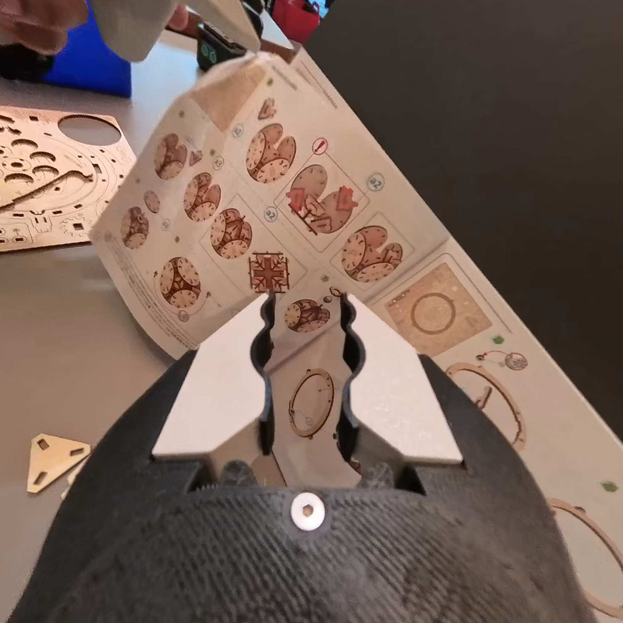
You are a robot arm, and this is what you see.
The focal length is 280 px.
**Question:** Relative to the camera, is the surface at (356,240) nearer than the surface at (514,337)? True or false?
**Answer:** false

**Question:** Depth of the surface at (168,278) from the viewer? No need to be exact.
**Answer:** Depth: 18 centimetres.

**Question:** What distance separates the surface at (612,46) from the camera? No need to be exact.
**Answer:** The camera is 12 centimetres from the surface at (612,46).

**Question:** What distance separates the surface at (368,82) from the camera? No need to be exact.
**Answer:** 19 centimetres, roughly.

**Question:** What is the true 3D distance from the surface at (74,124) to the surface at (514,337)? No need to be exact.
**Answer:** Around 43 centimetres, point to point.

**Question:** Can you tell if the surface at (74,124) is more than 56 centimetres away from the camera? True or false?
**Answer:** false

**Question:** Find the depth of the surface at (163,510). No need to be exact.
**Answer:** That's 5 centimetres.

